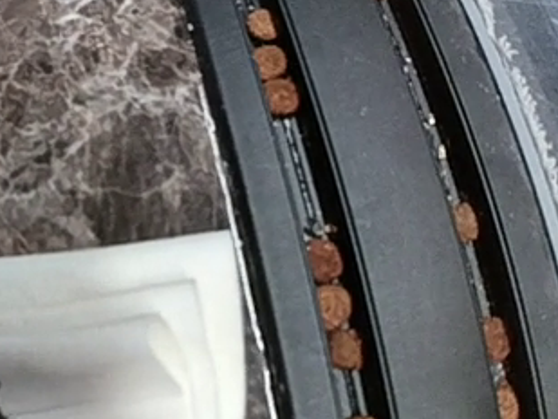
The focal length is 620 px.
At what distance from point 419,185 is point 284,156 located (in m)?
0.03

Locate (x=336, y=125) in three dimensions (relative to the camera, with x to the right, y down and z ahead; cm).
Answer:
(1.1, -1.6, 11.9)

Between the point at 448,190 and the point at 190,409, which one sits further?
the point at 448,190

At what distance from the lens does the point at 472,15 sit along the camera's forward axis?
0.422ft

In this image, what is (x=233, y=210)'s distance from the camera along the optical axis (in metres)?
0.11

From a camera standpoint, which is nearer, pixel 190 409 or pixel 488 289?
pixel 190 409

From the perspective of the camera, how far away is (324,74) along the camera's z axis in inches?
4.81

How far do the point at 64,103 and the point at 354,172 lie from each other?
0.189ft

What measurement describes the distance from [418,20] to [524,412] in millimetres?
82

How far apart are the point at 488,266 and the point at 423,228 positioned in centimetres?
1.6

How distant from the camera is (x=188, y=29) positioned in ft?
0.40

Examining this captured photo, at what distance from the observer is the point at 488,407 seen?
107mm

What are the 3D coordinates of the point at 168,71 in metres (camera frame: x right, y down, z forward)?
(-0.021, -0.027, 0.119)

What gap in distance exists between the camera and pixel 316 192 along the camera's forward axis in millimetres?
118

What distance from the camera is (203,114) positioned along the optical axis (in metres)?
0.12

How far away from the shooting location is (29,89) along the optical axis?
0.378 feet

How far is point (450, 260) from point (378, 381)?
0.086 ft

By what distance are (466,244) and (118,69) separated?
0.08 meters

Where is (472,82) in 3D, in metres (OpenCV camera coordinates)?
(0.041, -0.027, 0.125)

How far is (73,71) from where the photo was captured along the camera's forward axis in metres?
0.12
